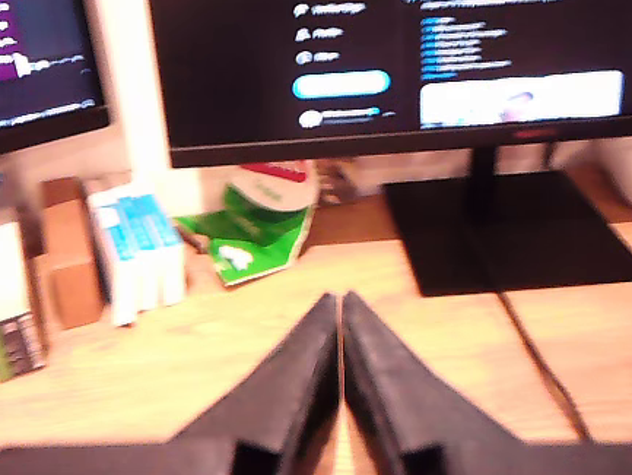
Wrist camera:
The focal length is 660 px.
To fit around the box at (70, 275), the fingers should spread 0.03 m.
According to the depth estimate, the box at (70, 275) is 0.48 m from the camera.
